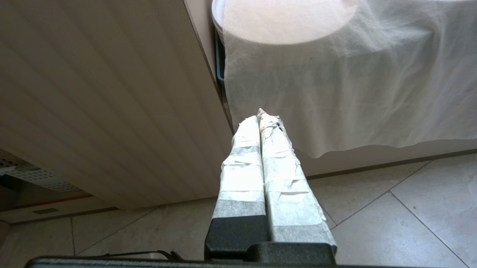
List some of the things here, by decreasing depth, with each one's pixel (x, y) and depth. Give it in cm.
white perforated basket: [44, 178]; 68.5 cm
dark plastic tray: [220, 50]; 39.6 cm
white cloth: [340, 75]; 37.9 cm
white round container: [219, 22]; 37.3 cm
beige ribbed cabinet: [119, 100]; 35.6 cm

